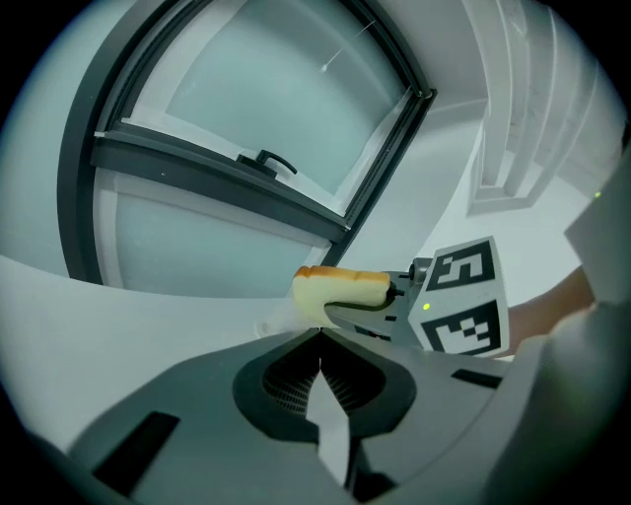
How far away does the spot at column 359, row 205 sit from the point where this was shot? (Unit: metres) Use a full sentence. The estimated depth of the spot at column 359, row 205 from the camera is 0.570m.
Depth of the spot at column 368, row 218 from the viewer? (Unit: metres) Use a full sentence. In camera coordinates, the spot at column 368, row 218 has a depth of 0.585m.
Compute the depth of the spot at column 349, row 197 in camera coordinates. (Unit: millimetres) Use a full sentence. The distance between the lens and the spot at column 349, row 197 is 583mm.
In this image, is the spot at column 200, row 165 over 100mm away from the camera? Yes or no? Yes
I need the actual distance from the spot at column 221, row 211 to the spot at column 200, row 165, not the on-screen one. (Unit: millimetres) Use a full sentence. A straight line from the spot at column 221, row 211 to the spot at column 200, row 165 would be 152mm long.
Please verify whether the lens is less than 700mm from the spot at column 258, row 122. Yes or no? Yes
